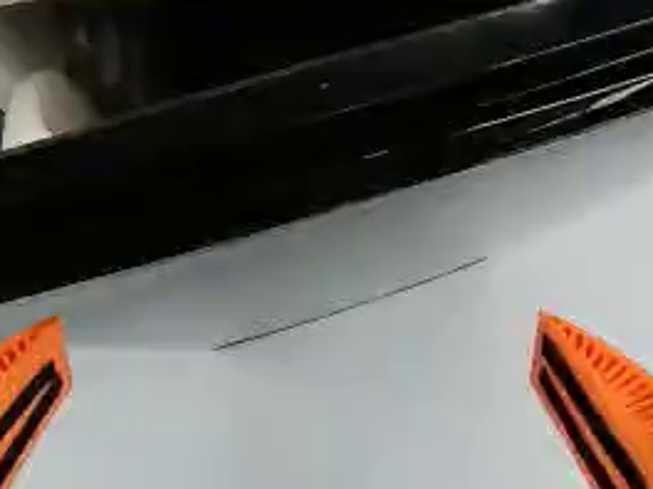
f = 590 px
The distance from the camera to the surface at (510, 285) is 95.4 centimeters.
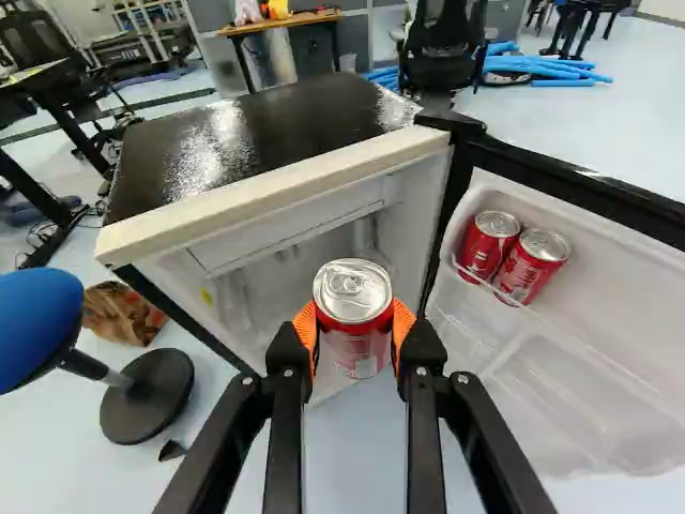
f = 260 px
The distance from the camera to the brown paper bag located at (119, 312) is 93.2 centimeters.
